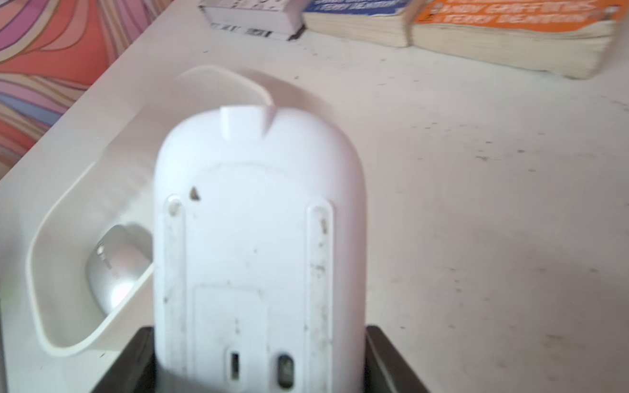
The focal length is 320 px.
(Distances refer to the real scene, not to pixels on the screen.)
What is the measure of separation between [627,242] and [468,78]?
14.1 cm

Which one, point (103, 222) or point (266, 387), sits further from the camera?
point (103, 222)

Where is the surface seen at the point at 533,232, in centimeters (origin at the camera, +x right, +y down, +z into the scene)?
(12.7, 1.8, 21.8)

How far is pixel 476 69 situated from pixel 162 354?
0.298 metres

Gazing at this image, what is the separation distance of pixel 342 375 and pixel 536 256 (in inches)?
7.29

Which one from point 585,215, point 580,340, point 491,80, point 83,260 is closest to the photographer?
point 580,340

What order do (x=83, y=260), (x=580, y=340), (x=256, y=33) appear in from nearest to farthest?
(x=580, y=340)
(x=83, y=260)
(x=256, y=33)

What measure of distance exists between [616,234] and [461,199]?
74mm

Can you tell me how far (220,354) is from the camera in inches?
2.68

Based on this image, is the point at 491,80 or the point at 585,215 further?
the point at 491,80

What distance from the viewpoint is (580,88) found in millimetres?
247

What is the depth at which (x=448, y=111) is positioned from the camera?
0.891ft

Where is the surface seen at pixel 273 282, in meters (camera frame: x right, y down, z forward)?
(-0.009, 0.016, 0.068)

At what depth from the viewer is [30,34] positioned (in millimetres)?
476

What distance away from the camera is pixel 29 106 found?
522 millimetres

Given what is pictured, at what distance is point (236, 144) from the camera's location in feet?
0.219

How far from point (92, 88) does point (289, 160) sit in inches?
25.59

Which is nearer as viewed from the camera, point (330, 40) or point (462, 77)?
point (462, 77)

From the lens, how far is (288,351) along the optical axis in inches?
2.68

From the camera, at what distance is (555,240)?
0.213 meters

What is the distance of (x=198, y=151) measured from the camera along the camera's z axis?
67 mm

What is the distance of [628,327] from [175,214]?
0.223 meters

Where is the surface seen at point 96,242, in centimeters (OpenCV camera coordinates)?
(-24.2, 4.8, 32.9)
